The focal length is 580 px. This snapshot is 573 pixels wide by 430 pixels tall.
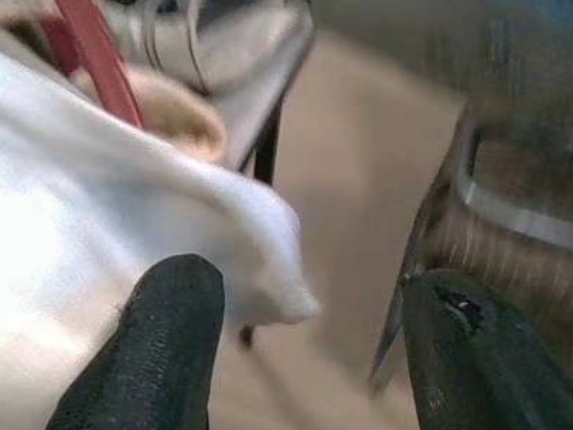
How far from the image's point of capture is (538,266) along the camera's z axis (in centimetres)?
71.9

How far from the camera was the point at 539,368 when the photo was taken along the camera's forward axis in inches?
2.63

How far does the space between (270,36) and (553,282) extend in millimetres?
507

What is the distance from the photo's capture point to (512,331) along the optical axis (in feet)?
0.239

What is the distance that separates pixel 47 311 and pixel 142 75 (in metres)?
0.242

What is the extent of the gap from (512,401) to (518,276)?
70.8 centimetres

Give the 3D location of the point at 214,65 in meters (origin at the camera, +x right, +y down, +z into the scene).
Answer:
(-0.046, -0.093, 0.363)

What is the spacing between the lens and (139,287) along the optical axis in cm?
8.1

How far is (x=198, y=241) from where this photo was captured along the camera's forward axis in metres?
0.103

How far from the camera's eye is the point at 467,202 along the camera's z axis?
746mm

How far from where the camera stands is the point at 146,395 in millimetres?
59

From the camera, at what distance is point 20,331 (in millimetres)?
86

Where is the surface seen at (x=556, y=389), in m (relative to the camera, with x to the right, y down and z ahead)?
(0.030, 0.020, 0.064)

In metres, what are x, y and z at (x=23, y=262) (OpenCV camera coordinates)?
(-0.044, 0.008, 0.093)

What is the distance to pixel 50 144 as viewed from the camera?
9.6 cm
